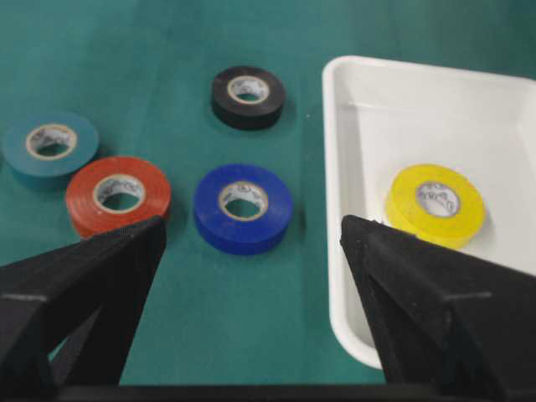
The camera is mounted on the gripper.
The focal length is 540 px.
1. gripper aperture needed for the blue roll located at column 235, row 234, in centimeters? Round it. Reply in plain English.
The blue roll located at column 235, row 234 is approximately 7 centimeters in width.
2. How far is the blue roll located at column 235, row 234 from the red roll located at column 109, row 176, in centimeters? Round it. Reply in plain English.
The real-world distance between the blue roll located at column 235, row 234 and the red roll located at column 109, row 176 is approximately 10 centimeters.
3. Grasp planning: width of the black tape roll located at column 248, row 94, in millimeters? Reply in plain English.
The true width of the black tape roll located at column 248, row 94 is 63 millimeters.
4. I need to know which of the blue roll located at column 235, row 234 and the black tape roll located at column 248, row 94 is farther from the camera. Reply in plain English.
In this photo, of the blue roll located at column 235, row 234 and the black tape roll located at column 248, row 94, the more distant one is the black tape roll.
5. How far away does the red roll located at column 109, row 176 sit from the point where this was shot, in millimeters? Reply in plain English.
Measured from the camera, the red roll located at column 109, row 176 is 400 millimeters away.
